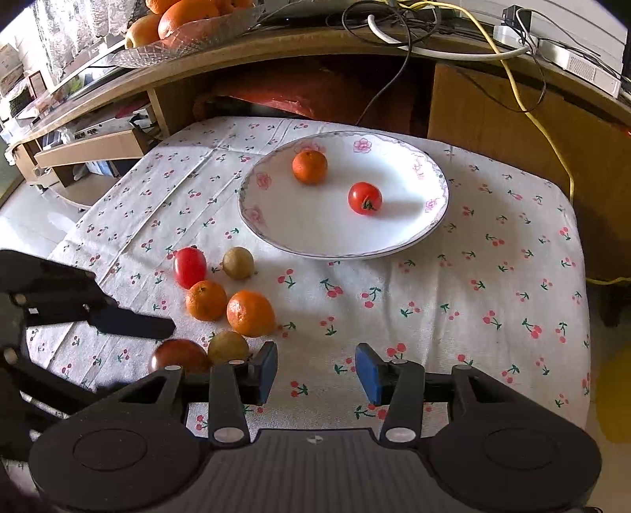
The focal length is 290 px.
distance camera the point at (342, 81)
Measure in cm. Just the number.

36.2

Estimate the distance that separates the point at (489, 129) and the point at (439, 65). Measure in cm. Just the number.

9.2

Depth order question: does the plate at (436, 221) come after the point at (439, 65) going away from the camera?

no

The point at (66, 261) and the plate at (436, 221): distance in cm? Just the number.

39.8

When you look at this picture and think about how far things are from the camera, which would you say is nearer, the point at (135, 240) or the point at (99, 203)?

point at (135, 240)

